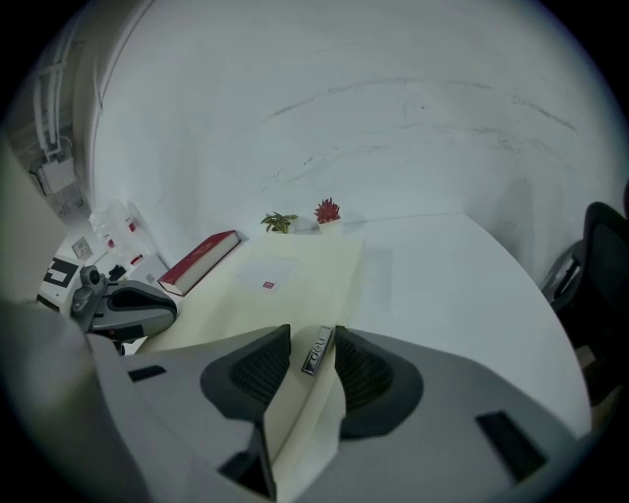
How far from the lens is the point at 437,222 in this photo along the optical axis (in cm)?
27.8

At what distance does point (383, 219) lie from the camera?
0.345 metres

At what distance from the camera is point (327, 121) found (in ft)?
0.827

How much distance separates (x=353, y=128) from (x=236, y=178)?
1.093ft

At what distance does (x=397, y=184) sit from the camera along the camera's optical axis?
0.291m

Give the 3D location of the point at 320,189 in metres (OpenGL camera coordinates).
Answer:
(0.018, 0.155, -0.344)

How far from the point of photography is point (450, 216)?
279 millimetres

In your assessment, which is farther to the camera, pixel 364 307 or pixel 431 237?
pixel 431 237

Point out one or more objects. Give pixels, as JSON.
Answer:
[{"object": "small metal tag", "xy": [316, 352]}]

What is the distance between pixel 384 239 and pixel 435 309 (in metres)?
0.171

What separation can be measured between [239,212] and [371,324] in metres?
0.470

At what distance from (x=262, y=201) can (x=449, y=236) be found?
1.524 ft

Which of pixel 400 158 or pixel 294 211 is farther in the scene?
pixel 294 211

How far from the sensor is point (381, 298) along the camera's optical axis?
0.197 m

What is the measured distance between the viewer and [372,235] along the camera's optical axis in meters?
0.311

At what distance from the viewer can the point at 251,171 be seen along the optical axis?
355mm

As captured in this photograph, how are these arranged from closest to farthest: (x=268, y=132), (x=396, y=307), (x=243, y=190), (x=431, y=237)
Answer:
(x=396, y=307), (x=431, y=237), (x=268, y=132), (x=243, y=190)

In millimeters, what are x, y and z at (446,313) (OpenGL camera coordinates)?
(171, -79, -144)
